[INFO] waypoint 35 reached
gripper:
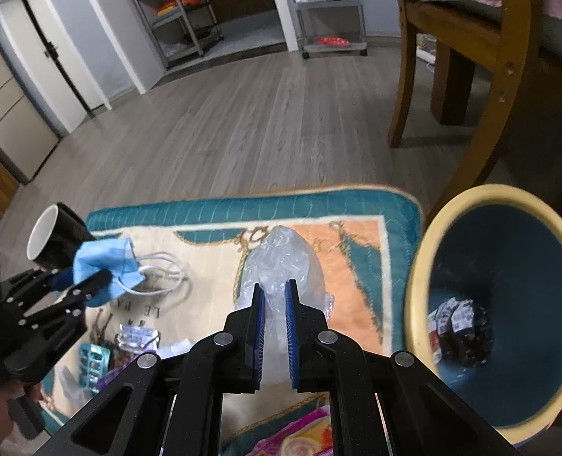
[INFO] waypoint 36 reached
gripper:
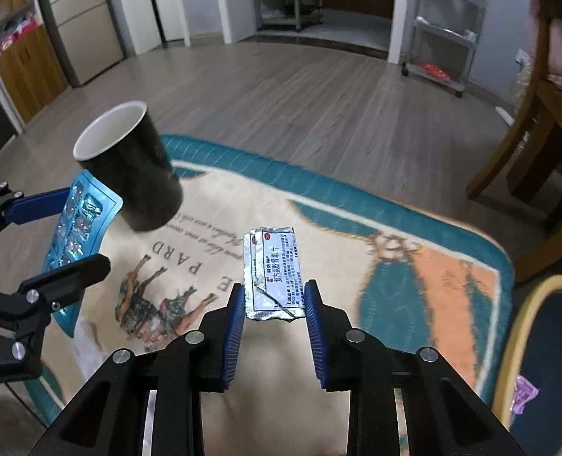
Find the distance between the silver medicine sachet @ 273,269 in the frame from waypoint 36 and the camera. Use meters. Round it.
0.13 meters.
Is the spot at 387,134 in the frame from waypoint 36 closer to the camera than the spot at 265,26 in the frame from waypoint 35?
Yes.
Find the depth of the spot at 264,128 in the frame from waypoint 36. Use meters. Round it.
0.72 meters.
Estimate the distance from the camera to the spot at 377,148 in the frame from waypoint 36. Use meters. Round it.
0.65 meters.
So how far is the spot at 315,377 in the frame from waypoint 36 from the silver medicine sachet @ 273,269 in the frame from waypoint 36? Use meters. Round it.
0.10 meters.
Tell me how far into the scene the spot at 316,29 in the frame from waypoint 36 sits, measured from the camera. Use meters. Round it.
1.58 meters.
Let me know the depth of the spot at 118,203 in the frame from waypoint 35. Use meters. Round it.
0.75 meters.
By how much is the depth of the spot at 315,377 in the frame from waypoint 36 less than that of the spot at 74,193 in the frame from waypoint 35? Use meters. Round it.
0.77 meters.
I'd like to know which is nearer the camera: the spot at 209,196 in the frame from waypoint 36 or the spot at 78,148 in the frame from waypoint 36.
The spot at 78,148 in the frame from waypoint 36.
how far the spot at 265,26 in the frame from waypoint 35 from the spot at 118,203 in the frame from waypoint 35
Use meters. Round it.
2.15 meters.
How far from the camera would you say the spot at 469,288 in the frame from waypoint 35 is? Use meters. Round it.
0.33 meters.
